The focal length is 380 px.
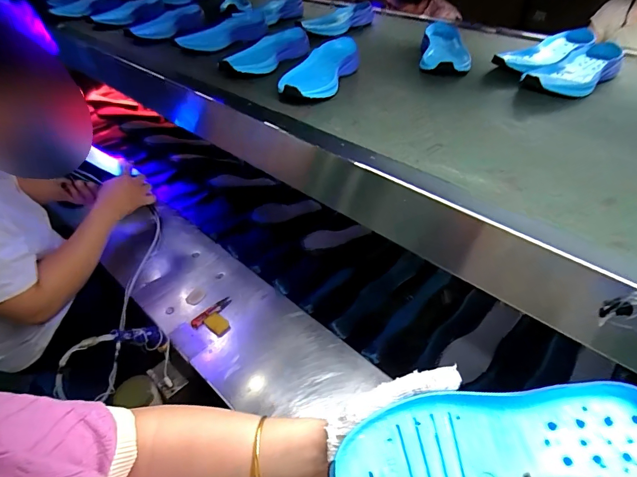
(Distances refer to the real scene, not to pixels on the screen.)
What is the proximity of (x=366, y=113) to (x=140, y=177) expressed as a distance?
0.60m

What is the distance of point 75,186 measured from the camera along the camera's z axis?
93.0cm

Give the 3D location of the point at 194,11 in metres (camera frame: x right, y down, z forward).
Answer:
(-0.343, -0.627, 1.045)

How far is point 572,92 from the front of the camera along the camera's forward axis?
65.1 centimetres

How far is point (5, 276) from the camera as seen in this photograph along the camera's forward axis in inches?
27.14

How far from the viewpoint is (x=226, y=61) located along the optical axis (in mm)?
743

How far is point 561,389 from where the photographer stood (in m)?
0.29

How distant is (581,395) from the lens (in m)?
0.30

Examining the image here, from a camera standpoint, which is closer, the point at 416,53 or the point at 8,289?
the point at 8,289

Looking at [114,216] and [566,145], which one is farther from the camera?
[114,216]

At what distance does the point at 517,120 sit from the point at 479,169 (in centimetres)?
19.4

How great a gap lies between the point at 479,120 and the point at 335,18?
64.3 cm

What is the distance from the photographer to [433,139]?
55.9cm

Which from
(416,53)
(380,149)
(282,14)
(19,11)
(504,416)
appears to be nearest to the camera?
(504,416)

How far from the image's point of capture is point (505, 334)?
81.0 centimetres

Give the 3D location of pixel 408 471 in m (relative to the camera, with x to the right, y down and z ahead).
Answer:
(0.067, 0.175, 0.283)

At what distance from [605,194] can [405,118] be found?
304 millimetres

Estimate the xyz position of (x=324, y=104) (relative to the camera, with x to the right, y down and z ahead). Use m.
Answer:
(0.011, -0.231, 0.651)

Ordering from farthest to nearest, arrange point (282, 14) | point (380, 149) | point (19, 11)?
point (282, 14) > point (19, 11) > point (380, 149)

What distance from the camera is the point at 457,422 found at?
1.000 ft

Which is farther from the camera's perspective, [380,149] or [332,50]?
[332,50]

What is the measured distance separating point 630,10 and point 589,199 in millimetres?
1241

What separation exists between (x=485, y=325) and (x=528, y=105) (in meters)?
0.44
